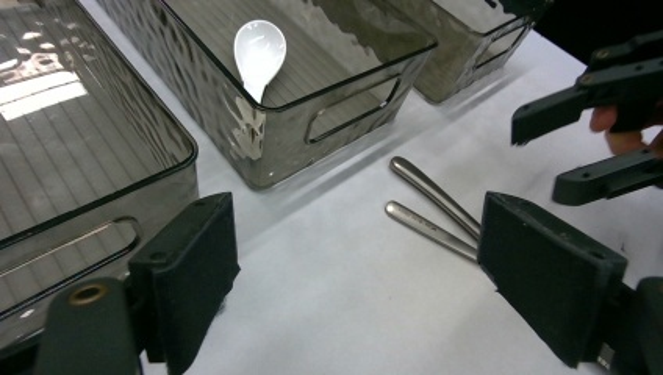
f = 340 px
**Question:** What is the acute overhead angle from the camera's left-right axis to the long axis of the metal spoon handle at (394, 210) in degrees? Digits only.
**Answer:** 29

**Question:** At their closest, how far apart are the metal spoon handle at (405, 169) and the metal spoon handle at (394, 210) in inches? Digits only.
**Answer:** 0.3

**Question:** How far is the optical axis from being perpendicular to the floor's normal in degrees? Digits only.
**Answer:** 54

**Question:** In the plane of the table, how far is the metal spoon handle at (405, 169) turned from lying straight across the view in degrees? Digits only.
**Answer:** 42

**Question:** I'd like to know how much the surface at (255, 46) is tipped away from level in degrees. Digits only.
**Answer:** 16

